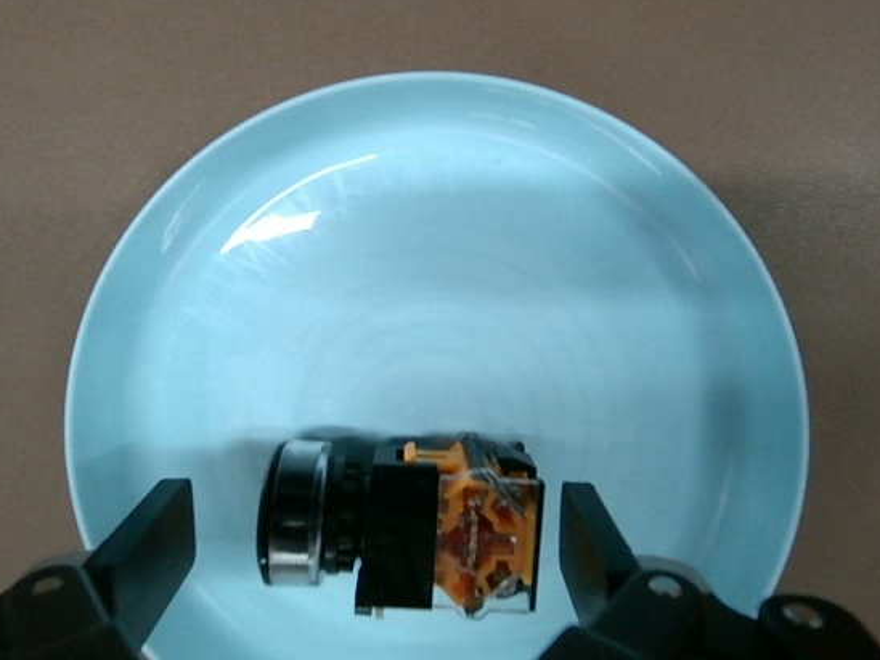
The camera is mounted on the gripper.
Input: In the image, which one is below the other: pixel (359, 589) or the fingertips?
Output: pixel (359, 589)
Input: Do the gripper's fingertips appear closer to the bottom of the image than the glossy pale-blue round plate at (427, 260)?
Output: yes
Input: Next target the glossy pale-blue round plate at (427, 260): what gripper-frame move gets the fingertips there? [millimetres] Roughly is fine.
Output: right 13 mm, then up 67 mm, then forward 5 mm
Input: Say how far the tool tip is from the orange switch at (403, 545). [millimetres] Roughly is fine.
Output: 21 mm
